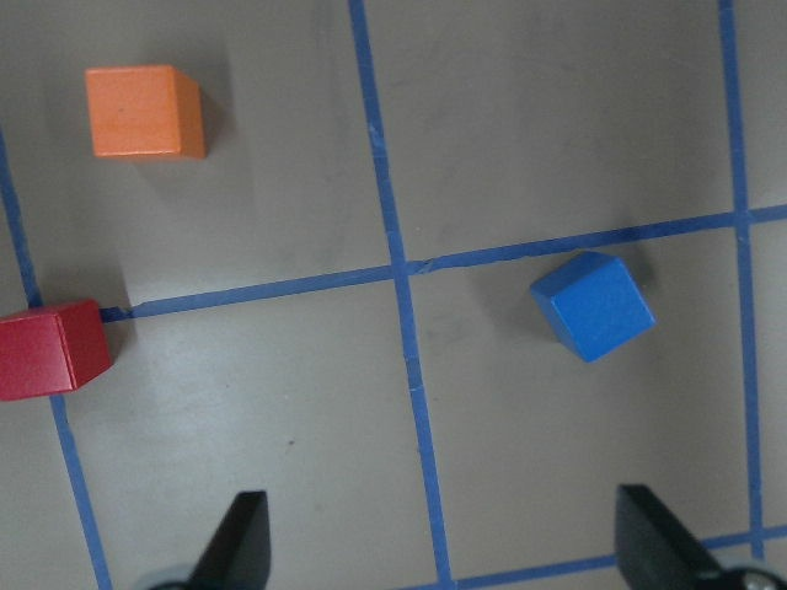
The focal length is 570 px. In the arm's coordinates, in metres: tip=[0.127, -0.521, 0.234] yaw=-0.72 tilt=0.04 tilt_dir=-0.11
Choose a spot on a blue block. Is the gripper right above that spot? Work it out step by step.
Blue block: pixel (592, 301)
Where the gripper would land: (402, 348)
Offset right in the image ≈ 0.113 m
Offset up in the image ≈ 0.035 m
Image right, in the arm's axes = (cos(yaw), sin(yaw)) = (cos(-0.72), sin(-0.72)) = (0.752, -0.659)
Image up, in the arm's axes = (-sin(yaw), cos(yaw)) = (0.659, 0.752)
Move = offset right * image right + offset up * image up = 0.113 * (0.752, -0.659) + 0.035 * (0.659, 0.752) = (0.108, -0.048) m
Goal = tip + move = (0.127, -0.521) + (0.108, -0.048) = (0.235, -0.569) m
Length of the move = sqrt(0.108^2 + (-0.048)^2) = 0.118 m
Lined up (within 0.02 m)? 0.118 >= 0.02, so no
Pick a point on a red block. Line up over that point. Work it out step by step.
Red block: pixel (53, 347)
Where the gripper would land: (402, 348)
Offset right in the image ≈ -0.209 m
Offset up in the image ≈ 0.016 m
Image right, in the arm's axes = (cos(yaw), sin(yaw)) = (cos(-0.72), sin(-0.72)) = (0.752, -0.659)
Image up, in the arm's axes = (-sin(yaw), cos(yaw)) = (0.659, 0.752)
Move = offset right * image right + offset up * image up = -0.209 * (0.752, -0.659) + 0.016 * (0.659, 0.752) = (-0.147, 0.150) m
Goal = tip + move = (0.127, -0.521) + (-0.147, 0.150) = (-0.020, -0.371) m
Length of the move = sqrt((-0.147)^2 + 0.150^2) = 0.210 m
Lined up before moving (within 0.02 m)? 0.210 >= 0.02, so no
